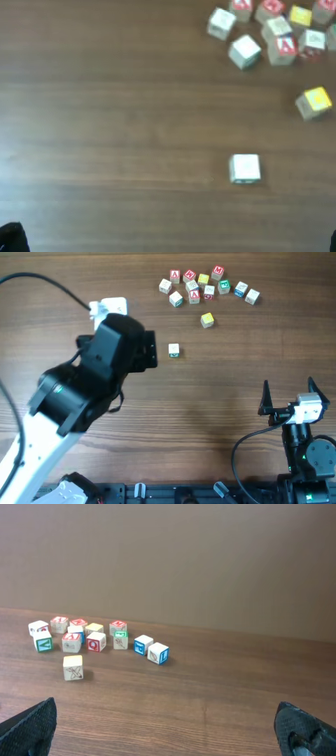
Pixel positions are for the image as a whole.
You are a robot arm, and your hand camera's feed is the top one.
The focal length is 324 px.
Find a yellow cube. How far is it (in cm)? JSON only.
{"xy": [314, 103], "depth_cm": 43.9}
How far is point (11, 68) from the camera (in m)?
0.451
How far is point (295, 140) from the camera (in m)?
0.448
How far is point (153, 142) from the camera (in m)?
0.428
